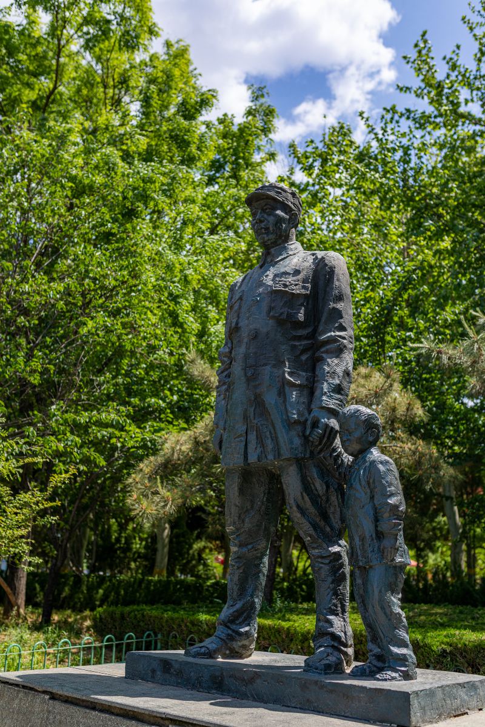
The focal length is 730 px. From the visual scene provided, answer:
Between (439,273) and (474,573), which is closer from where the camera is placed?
(439,273)

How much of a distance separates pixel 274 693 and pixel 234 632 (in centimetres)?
80

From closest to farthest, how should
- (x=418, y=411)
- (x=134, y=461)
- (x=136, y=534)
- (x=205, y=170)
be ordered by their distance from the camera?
(x=418, y=411), (x=134, y=461), (x=205, y=170), (x=136, y=534)

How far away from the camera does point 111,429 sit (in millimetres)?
11094

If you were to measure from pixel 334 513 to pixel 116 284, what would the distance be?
23.9ft

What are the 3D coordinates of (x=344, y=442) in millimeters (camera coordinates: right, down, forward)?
(574, 446, 4086)

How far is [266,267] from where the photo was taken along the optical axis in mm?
4910

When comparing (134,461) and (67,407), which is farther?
(134,461)

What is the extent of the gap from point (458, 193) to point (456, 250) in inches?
70.1

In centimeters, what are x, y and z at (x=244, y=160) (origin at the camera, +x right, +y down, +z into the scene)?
(4, -543, 1950)

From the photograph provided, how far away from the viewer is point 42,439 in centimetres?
964

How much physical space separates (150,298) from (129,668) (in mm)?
7432

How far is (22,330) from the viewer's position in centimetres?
1109

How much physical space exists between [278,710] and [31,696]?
1.70 metres

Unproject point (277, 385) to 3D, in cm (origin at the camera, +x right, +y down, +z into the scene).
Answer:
(22, 14, 450)

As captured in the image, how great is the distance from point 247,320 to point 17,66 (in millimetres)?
14666

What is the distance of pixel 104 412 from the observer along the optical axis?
35.5 feet

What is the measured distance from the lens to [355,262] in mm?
15781

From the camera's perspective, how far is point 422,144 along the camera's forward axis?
16.3 meters

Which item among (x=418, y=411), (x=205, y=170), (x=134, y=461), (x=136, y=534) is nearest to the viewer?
(x=418, y=411)

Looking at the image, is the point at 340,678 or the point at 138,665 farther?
the point at 138,665

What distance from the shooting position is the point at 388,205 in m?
15.7

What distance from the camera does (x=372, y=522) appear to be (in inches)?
152
